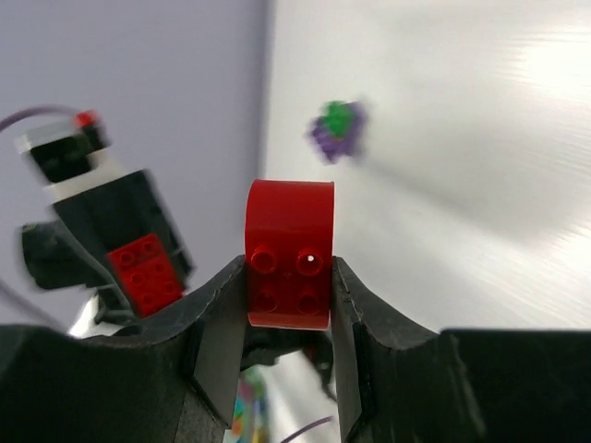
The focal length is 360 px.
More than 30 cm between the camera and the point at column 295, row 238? No
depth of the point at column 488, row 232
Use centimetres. Around 30.8 cm.
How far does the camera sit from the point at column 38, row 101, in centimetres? I'd say 58.4 cm.
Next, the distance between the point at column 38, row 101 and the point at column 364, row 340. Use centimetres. Approximately 71.3 cm.
